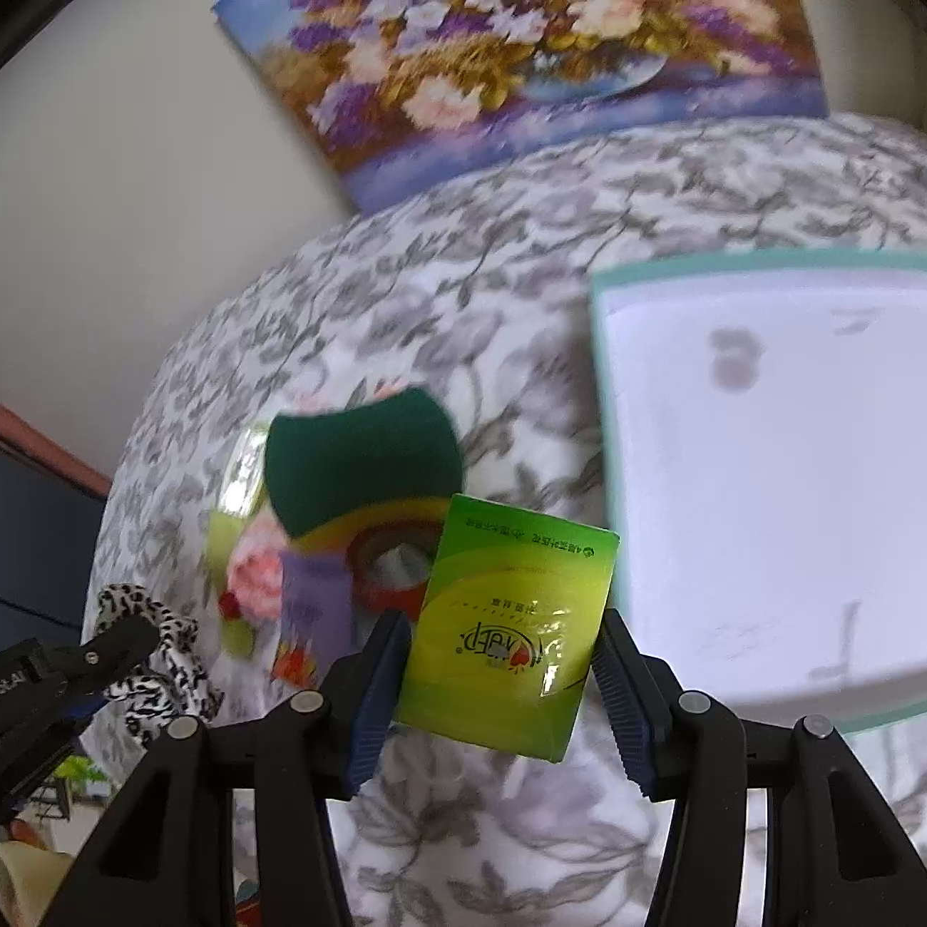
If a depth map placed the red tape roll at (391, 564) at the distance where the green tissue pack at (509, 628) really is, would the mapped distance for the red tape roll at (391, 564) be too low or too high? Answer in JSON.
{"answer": "too low"}
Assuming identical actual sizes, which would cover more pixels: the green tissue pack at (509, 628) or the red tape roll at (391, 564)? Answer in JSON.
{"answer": "the green tissue pack"}
